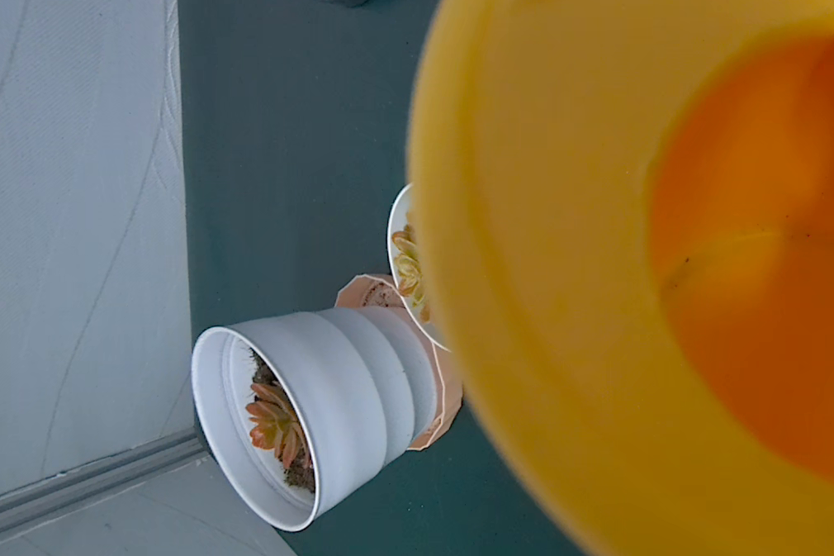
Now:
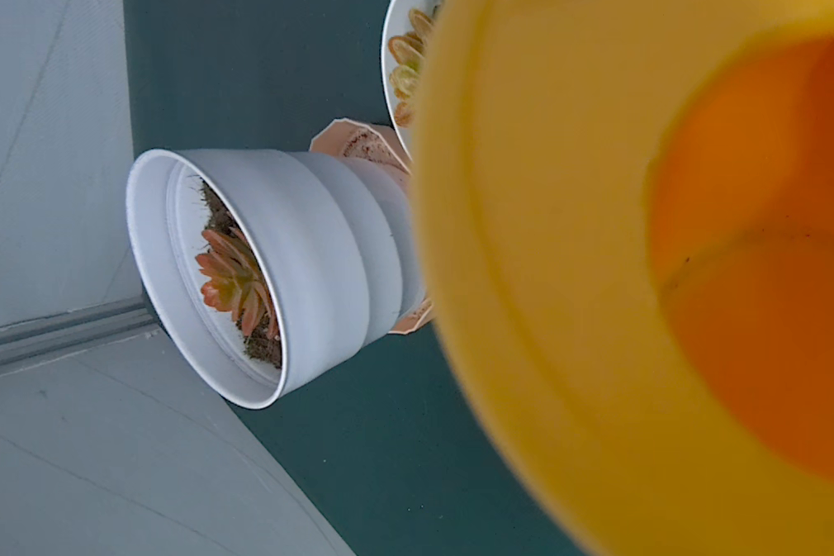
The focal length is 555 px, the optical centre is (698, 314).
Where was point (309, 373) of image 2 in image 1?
[339, 493]
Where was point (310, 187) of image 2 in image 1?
[335, 338]
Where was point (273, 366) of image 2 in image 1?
[308, 491]
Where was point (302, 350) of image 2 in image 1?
[332, 474]
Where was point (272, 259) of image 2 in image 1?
[304, 400]
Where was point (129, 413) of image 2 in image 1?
[181, 538]
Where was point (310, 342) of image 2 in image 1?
[338, 466]
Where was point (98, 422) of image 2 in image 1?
[155, 549]
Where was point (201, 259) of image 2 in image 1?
[250, 408]
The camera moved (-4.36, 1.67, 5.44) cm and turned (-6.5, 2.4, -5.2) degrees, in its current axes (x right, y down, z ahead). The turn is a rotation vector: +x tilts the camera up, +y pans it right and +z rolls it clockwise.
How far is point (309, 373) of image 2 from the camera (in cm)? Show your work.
Match in image 1: (339, 493)
Lens distortion: small, but non-square pixels can throw off triangulation
Depth by eye ≈ 29.1 cm
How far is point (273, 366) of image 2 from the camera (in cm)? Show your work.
Match in image 1: (308, 491)
Lens distortion: small, but non-square pixels can throw off triangulation
Depth by eye ≈ 33.4 cm
